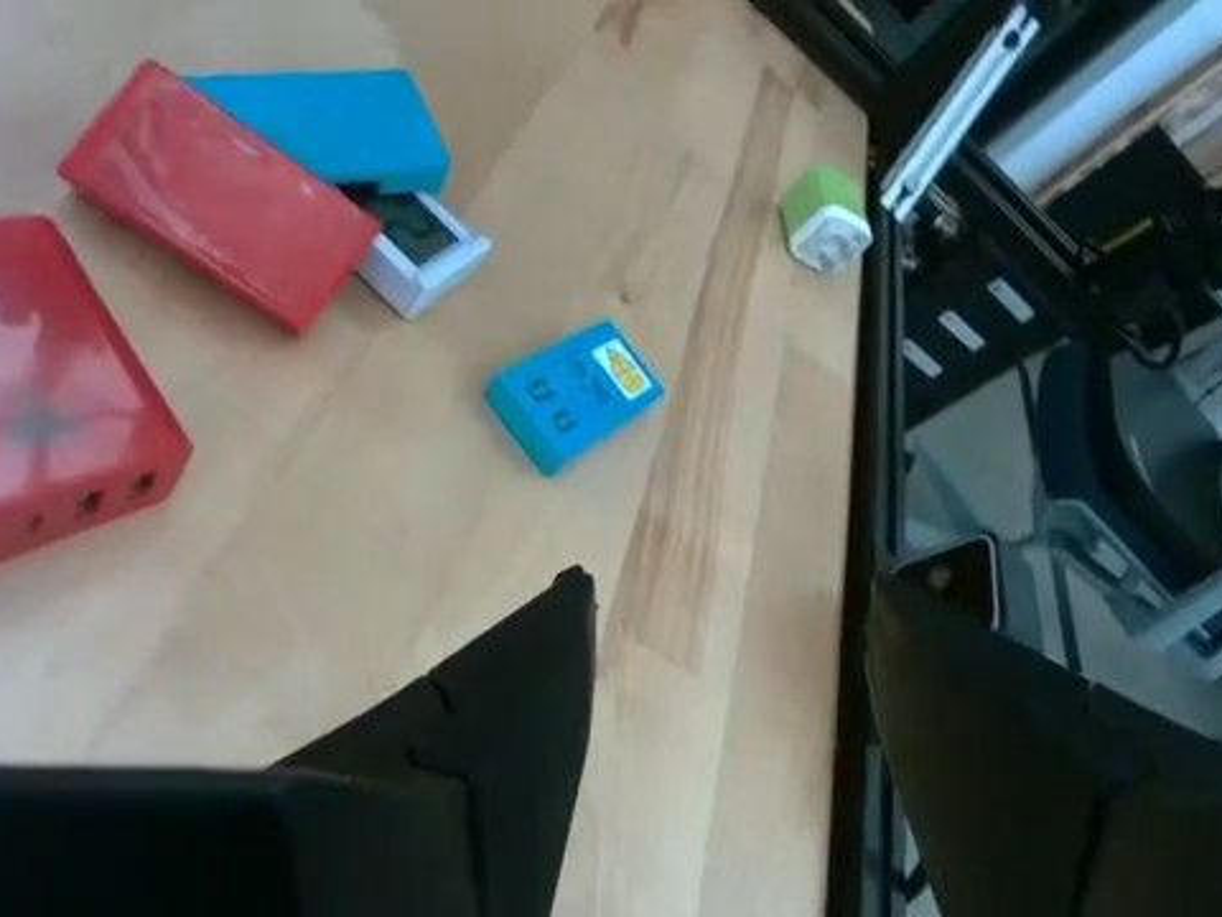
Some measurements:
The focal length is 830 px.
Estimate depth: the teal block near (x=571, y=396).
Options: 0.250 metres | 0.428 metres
0.250 metres
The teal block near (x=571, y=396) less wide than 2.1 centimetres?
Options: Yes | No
No
